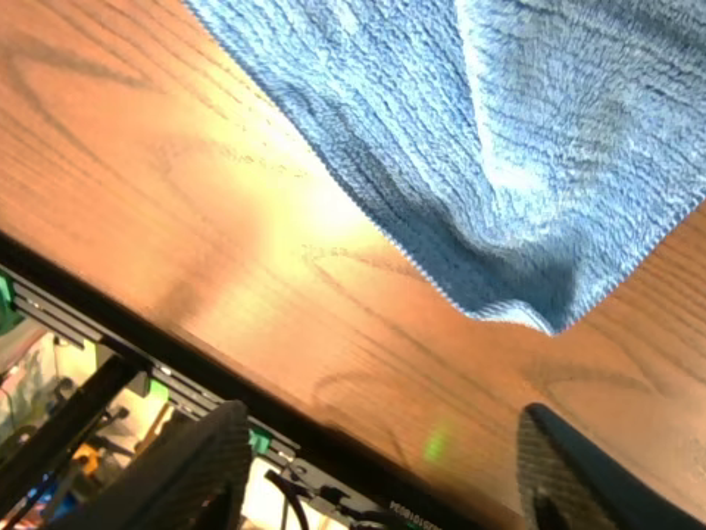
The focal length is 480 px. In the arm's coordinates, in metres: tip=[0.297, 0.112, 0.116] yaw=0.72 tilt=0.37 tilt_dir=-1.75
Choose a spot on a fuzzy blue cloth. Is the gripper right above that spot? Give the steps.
Fuzzy blue cloth: pixel (525, 127)
Spot straight below the gripper: (473, 167)
Offset right in the image ≈ 0.017 m
Offset up in the image ≈ 0.020 m
Image right, in the arm's axes = (cos(yaw), sin(yaw)) = (cos(0.72), sin(0.72)) = (0.752, 0.659)
Image up, in the arm's axes = (-sin(yaw), cos(yaw)) = (-0.659, 0.752)
Move = offset right · image right + offset up · image up = 0.017 · (0.752, 0.659) + 0.020 · (-0.659, 0.752) = (0.000, 0.026) m
New position = tip + move = (0.297, 0.112) + (0.000, 0.026) = (0.297, 0.138) m
Length of the move = √(0.000² + 0.026²) = 0.026 m
Lined up (within 0.02 m)? 0.026 ≥ 0.02, so no
